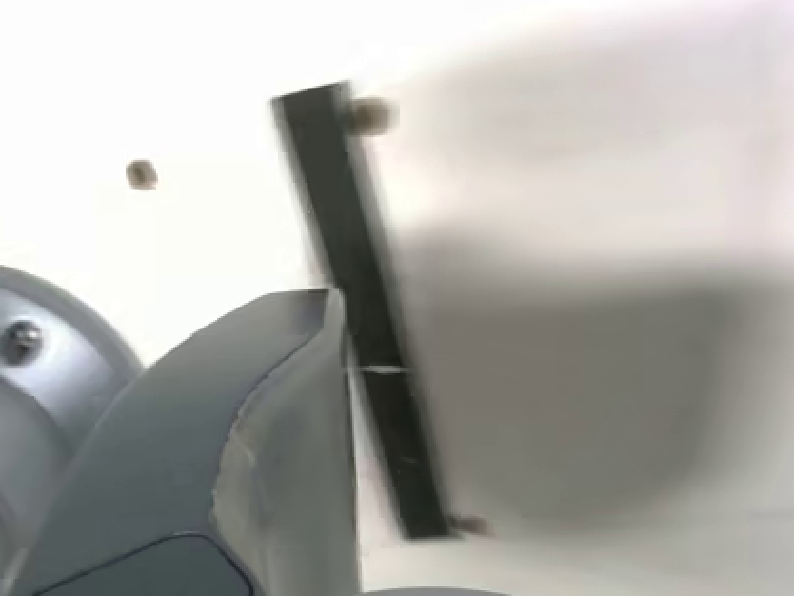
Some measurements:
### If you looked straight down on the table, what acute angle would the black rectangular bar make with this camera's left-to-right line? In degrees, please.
76

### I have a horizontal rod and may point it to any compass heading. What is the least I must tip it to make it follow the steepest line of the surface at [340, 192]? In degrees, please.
0

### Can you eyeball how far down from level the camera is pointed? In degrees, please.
64

